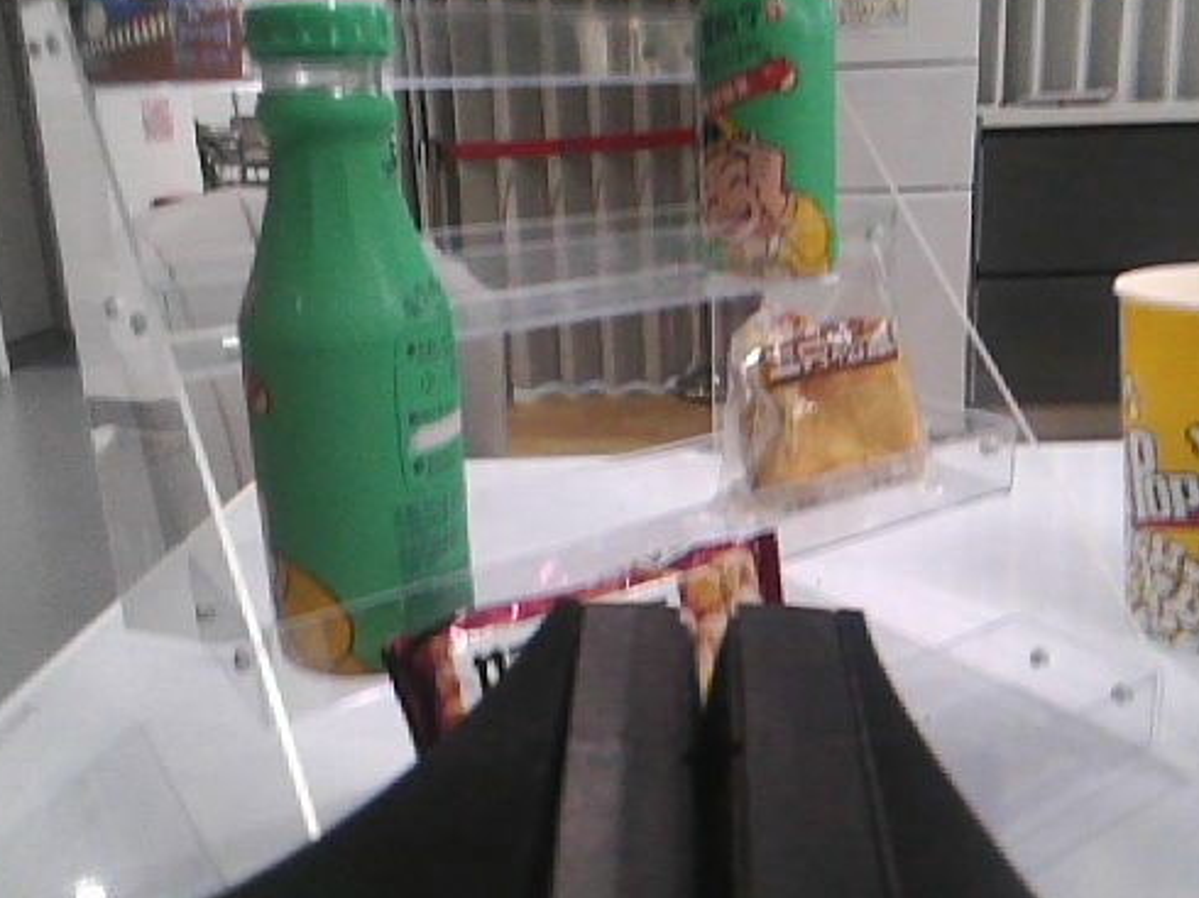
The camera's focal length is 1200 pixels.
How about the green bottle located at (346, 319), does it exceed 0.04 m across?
Yes
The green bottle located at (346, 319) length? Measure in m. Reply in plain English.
0.200 m or so.
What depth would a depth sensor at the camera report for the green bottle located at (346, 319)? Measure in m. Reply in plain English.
The green bottle located at (346, 319) sits about 0.360 m away.
